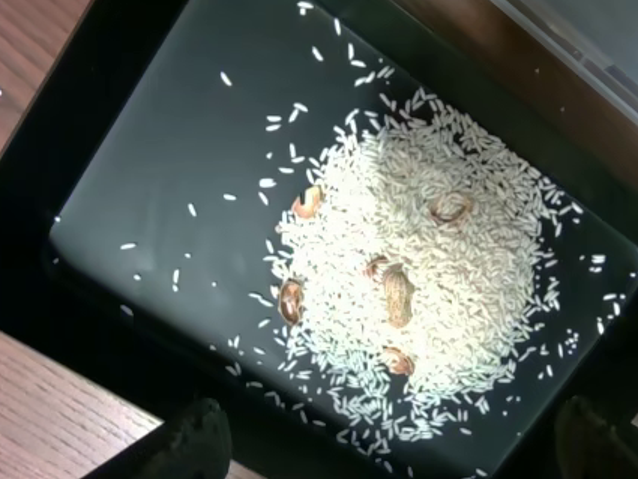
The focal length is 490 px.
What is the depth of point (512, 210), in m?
0.23
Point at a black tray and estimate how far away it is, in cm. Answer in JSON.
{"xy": [180, 153], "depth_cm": 21.5}
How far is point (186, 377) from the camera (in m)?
0.23
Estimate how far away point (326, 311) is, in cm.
23.2
